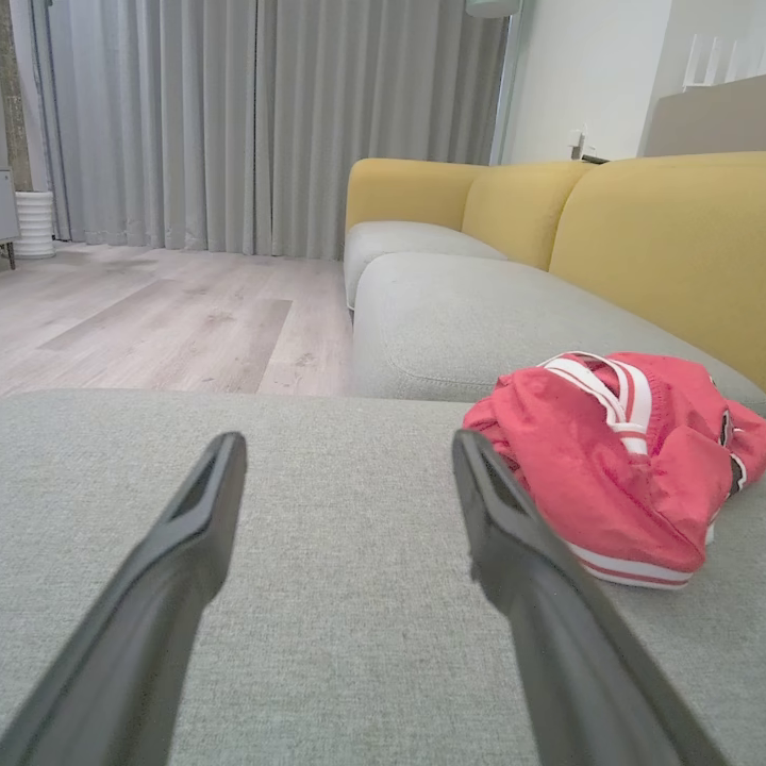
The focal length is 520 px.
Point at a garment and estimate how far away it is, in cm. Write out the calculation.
Pixel: (631, 448)
Endpoints: (531, 368), (711, 525)
Size in the image = sqrt((711 - 531)^2 + (525 - 368)^2) = 239 px
Physical size: about 12.1 cm
Distance = focal length * physical size / size in the image = 520 * 12.1 / 239 = 26.3 cm
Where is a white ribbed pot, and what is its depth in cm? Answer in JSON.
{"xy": [35, 246], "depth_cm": 288.8}
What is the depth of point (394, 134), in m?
3.373
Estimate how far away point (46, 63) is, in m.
3.185
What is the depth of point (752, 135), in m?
1.228
